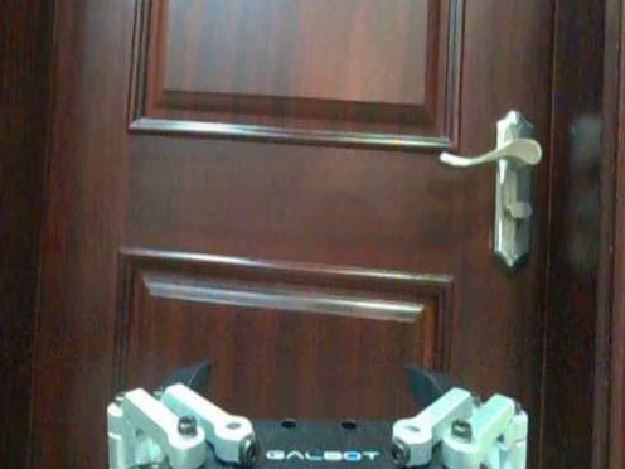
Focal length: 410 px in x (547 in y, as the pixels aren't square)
depth at the spot at (337, 193) ... 544 millimetres
distance camera to the spot at (384, 44) ... 550 millimetres
the spot at (512, 175) camera depth ... 525 millimetres
the spot at (584, 189) distance from viewpoint ... 474 millimetres
the spot at (258, 163) distance from lens ... 548 millimetres
camera-to-spot at (305, 240) distance ... 543 millimetres
